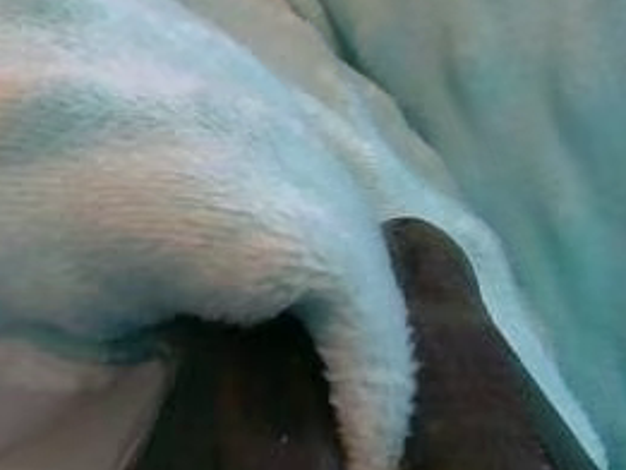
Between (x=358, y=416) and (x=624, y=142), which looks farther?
(x=624, y=142)

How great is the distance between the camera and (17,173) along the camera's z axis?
71 millimetres

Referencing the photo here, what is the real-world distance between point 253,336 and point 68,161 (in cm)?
1.9

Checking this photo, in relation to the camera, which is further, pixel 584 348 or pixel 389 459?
pixel 584 348

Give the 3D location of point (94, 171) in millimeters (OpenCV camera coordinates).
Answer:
(-16, -5, 70)

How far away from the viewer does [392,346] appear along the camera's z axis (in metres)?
0.068

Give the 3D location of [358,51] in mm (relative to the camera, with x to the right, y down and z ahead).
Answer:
(6, -23, 125)

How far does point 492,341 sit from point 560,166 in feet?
0.161

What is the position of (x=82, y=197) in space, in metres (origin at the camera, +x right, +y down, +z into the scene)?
(-0.017, -0.003, 0.070)

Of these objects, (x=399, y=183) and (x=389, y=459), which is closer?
(x=389, y=459)

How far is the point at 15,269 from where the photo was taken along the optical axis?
0.237 feet

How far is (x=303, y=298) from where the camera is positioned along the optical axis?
0.068 metres

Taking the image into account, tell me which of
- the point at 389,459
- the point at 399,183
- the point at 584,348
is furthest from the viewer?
the point at 584,348

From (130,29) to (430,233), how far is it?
0.031 metres

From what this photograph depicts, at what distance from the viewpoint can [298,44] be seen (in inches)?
4.58

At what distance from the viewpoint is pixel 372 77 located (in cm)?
12.3

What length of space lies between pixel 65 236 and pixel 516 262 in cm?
6.3

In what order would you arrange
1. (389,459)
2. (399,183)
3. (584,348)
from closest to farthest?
(389,459), (399,183), (584,348)

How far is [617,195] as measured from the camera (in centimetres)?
11.8

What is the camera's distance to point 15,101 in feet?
0.233

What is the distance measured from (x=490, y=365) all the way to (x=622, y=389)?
0.195 feet

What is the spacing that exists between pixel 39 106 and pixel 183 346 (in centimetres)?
2.1

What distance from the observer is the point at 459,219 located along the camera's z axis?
10.8 centimetres
